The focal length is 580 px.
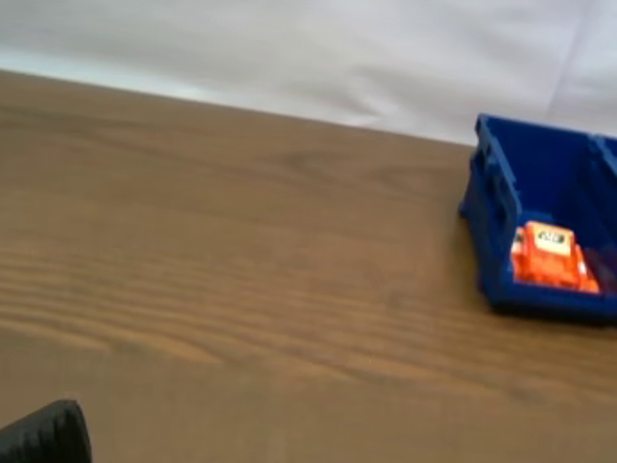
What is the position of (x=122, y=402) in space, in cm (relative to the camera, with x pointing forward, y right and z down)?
(29.4, -9.0, 8.4)

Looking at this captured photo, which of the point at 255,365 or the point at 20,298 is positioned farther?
the point at 20,298

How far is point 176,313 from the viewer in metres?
0.35

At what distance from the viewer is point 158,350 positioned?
12.76 inches

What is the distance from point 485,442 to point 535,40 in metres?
0.39

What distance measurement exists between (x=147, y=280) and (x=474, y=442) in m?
0.21

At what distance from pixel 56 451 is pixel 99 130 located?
0.48 metres

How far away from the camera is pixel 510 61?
546 mm

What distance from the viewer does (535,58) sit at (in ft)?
1.77

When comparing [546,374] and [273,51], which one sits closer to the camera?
[546,374]

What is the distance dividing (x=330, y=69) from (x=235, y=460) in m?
0.40

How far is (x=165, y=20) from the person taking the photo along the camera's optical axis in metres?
0.57

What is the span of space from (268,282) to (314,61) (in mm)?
276

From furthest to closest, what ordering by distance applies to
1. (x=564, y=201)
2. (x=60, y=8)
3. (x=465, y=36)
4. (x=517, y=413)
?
1. (x=60, y=8)
2. (x=465, y=36)
3. (x=564, y=201)
4. (x=517, y=413)

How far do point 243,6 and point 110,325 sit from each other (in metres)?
0.34

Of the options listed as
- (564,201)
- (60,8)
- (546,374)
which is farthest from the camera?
(60,8)

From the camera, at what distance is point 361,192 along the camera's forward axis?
49.5 centimetres

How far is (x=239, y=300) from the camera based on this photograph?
1.198ft

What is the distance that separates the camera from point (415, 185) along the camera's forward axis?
0.52 meters

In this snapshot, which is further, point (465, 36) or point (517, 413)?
point (465, 36)

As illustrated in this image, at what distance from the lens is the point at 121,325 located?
33.7 centimetres

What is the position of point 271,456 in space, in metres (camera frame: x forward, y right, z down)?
(0.277, -0.017, 0.106)

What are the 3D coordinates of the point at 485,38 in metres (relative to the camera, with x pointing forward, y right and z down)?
(0.537, 0.168, -0.183)
